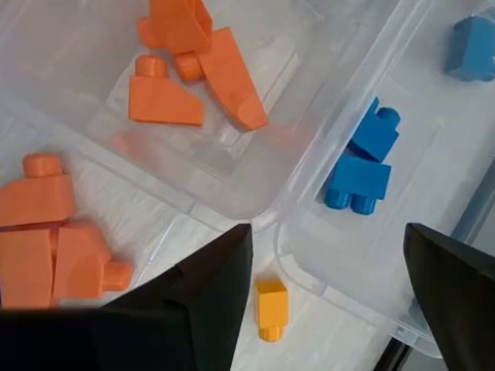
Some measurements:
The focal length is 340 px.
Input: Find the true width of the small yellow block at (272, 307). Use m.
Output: about 0.034 m
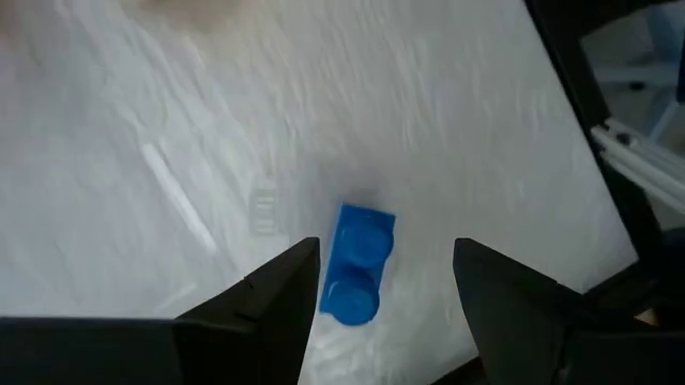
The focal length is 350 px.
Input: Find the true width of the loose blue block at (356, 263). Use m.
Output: about 0.031 m
